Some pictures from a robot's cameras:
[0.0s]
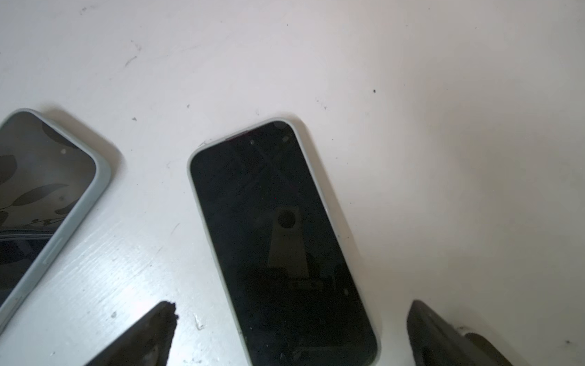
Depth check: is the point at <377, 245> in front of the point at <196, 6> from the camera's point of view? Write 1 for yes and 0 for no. 1
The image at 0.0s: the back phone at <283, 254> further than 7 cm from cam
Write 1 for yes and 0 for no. 1
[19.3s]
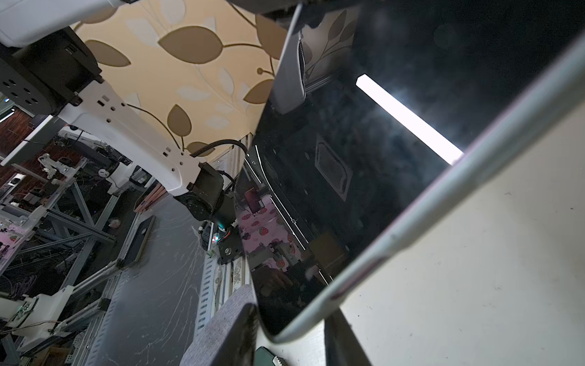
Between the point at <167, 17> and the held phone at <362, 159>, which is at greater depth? point at <167, 17>
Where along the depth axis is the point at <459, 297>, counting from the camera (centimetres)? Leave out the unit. 25.4
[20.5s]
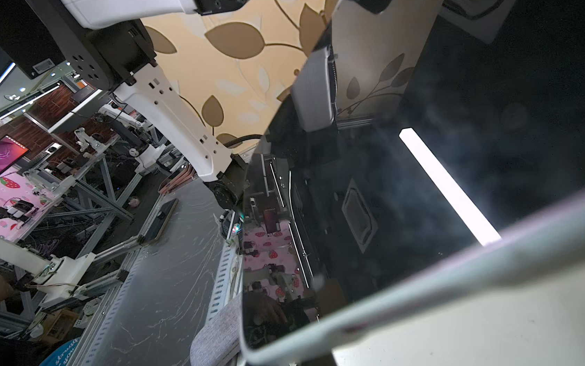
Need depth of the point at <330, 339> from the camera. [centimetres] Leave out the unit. 6.8
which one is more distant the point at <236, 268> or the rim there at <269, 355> point at <236, 268>
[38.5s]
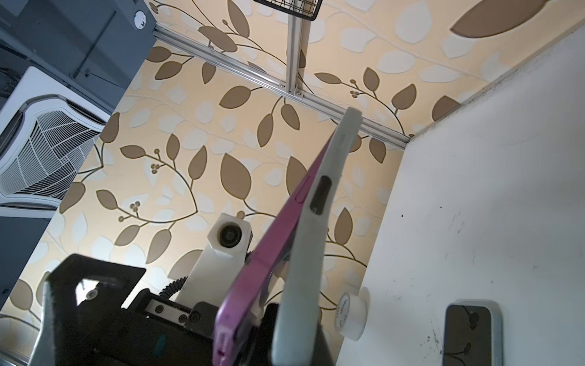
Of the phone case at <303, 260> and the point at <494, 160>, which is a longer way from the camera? point at <494, 160>
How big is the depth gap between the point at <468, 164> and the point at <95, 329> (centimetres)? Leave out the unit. 27.9
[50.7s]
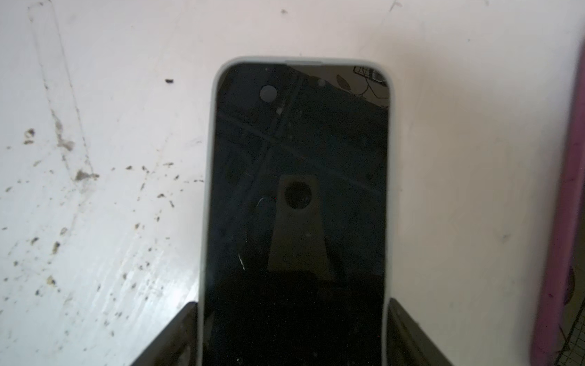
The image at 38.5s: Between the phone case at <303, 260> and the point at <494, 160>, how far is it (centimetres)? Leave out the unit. 43.8
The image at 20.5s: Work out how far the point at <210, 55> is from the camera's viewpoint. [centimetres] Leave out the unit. 63.4
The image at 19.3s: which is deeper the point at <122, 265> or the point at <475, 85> point at <122, 265>
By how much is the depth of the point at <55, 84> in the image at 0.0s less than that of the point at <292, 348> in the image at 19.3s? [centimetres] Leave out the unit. 15.6
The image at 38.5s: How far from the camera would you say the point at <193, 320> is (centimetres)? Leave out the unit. 17.4
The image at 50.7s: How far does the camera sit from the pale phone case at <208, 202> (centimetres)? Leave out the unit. 9.4
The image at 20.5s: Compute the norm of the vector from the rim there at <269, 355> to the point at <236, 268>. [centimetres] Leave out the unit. 43.9
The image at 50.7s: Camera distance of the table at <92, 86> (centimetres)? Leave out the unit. 10.8
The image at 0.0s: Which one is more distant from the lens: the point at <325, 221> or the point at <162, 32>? point at <162, 32>
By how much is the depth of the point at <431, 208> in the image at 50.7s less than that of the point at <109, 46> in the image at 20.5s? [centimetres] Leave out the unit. 20.1
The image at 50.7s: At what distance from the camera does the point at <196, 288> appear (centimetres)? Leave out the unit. 10.2
